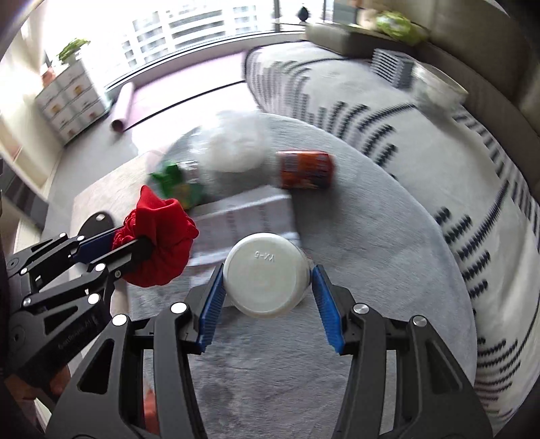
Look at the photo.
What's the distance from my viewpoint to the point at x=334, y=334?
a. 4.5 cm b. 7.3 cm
b
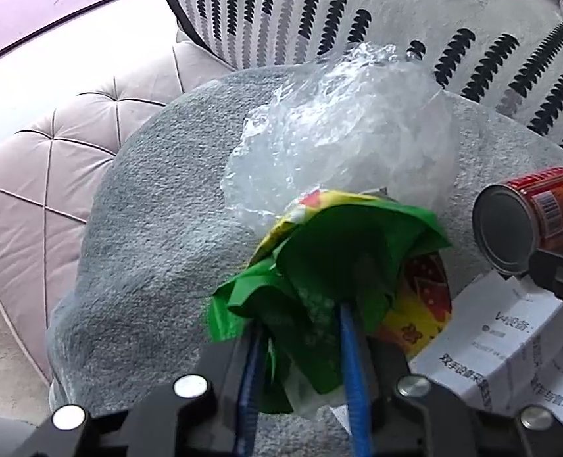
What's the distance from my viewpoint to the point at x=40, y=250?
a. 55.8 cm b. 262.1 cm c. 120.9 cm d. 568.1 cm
a
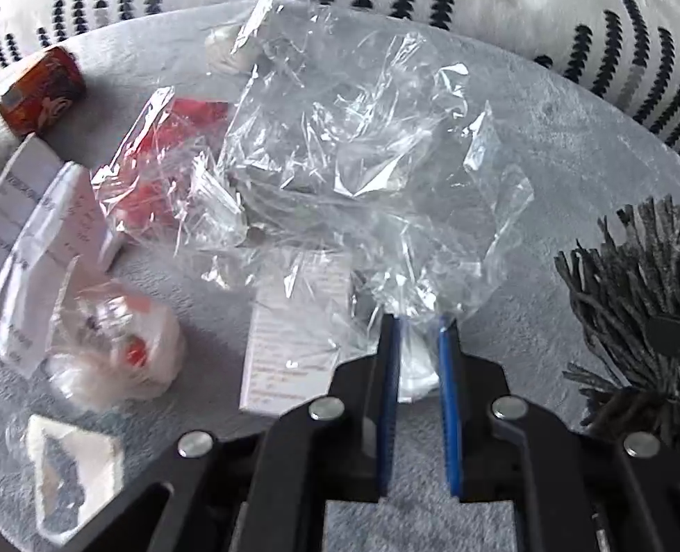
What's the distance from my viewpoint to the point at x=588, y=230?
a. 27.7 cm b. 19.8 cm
a
